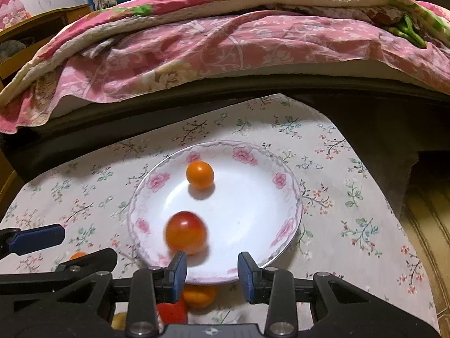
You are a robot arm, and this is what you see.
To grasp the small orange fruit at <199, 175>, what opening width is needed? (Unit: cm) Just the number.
3.3

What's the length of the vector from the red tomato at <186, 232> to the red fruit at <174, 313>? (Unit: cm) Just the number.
7.5

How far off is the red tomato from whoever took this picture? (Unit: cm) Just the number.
22.1

